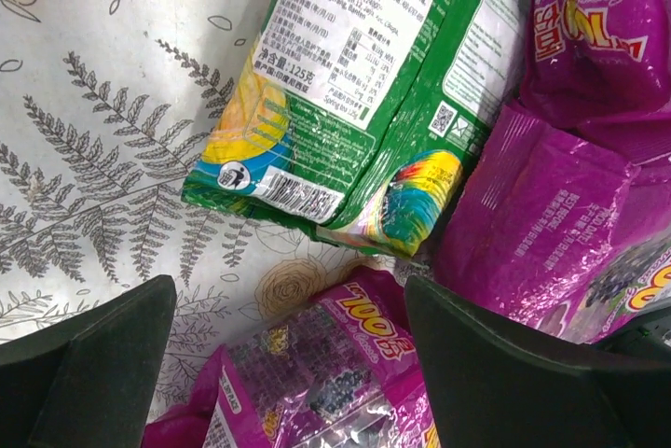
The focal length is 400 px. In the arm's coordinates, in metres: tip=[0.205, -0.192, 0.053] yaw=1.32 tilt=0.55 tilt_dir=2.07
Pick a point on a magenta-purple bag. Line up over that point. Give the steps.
Magenta-purple bag: pixel (570, 217)
Where the gripper would land: (253, 227)
Gap right in the image ≈ 0.105 m
Gap up in the image ≈ 0.019 m
Image right, in the arm's axes = (cos(yaw), sin(yaw)) = (cos(1.32), sin(1.32)) = (0.248, 0.969)
Image up, in the arm's axes = (-sin(yaw), cos(yaw)) = (-0.969, 0.248)
Move = gap right * image right + gap up * image up = 0.105 * (0.248, 0.969) + 0.019 * (-0.969, 0.248) = (0.008, 0.106) m
Target = tip + move = (0.205, -0.192) + (0.008, 0.106) = (0.213, -0.086) m
Length of the move = sqrt(0.008^2 + 0.106^2) = 0.106 m
Lined up to begin with (within 0.02 m)? 0.106 >= 0.02, so no
